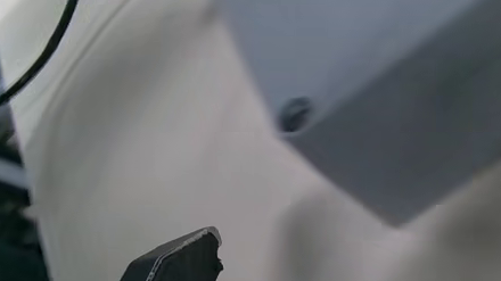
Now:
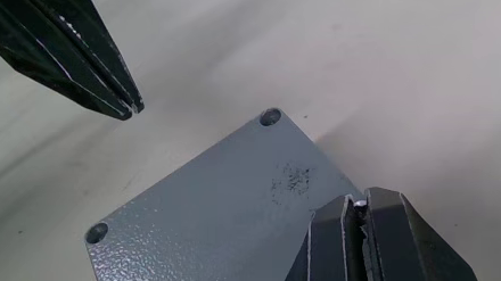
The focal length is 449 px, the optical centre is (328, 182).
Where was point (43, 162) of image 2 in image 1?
[177, 24]
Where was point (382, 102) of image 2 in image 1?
out of view
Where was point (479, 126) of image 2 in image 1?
out of view
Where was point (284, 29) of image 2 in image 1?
out of view
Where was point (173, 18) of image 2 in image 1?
out of view
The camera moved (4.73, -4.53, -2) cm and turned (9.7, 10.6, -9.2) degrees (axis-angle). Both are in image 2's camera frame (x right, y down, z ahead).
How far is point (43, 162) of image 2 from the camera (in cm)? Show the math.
Same point in image 1: (177, 24)
Lens distortion: small
Without the rotation = (177, 24) rotated by (-9.7, -10.6, 9.2) degrees = (111, 68)
Parallax in y = 68 - 162 = -94 px
Pixels from centre = 68 - 182 = -114 px
Depth = (focal length · move down - pixels from centre · move ahead) / parallax = (449 · (-4.53) - (-114) · (-2)) / (-94) = (-2033.97 - 228) / (-94) = -2261.97 / (-94) = 24.1 cm
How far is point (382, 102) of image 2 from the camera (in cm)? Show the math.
Same point in image 1: out of view, so can't triangulate
Depth by eye ≈ 21.6 cm
